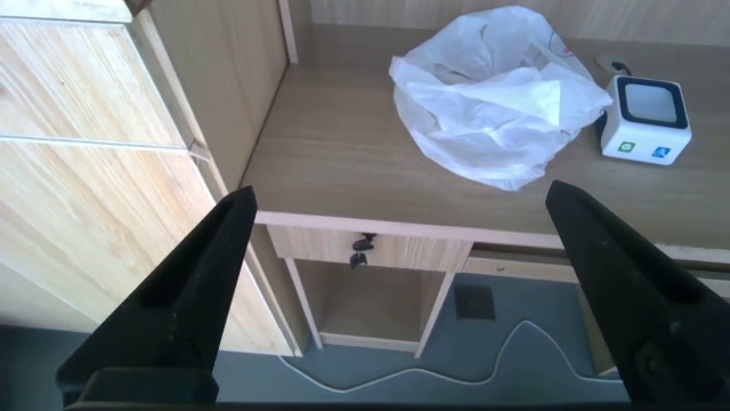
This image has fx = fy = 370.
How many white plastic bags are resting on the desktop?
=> There is one white plastic bag on the desktop.
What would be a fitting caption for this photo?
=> Wooden desk seen between gripper fingers
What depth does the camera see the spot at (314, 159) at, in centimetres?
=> around 52.3 cm
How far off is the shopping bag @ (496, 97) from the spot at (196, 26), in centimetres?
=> around 33.5 cm
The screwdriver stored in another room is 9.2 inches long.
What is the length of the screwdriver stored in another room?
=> The screwdriver is 9.2 inches long.
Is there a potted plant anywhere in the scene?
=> No, there isn't.
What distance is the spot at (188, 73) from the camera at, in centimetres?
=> around 34.7 cm
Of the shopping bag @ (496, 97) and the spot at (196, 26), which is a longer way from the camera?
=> the shopping bag @ (496, 97)
